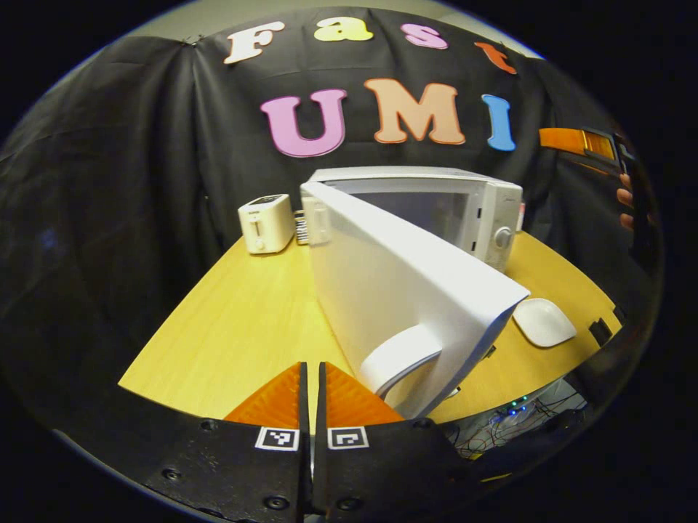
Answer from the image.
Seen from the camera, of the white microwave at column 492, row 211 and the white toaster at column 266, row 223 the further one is the white toaster.
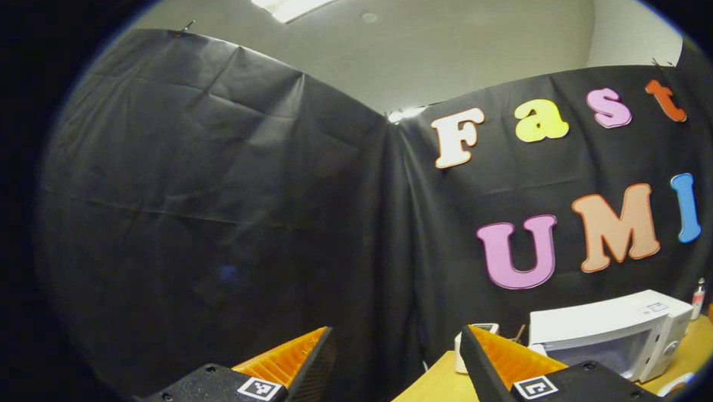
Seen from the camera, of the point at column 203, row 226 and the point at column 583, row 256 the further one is the point at column 583, row 256.
